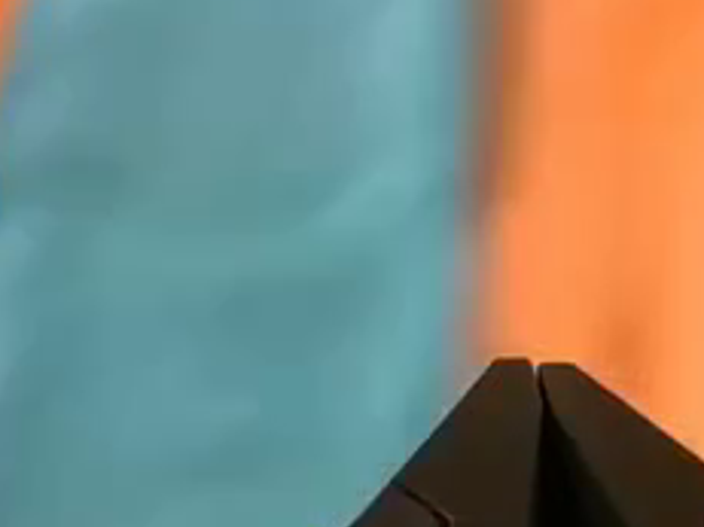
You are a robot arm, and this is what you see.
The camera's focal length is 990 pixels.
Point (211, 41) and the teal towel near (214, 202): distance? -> 60 mm
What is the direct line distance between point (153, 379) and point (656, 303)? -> 151 mm
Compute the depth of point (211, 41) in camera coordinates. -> 327 mm
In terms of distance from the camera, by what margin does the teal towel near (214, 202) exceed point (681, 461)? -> 226 mm
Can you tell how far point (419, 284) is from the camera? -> 296 mm
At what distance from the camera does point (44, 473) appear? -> 266 mm
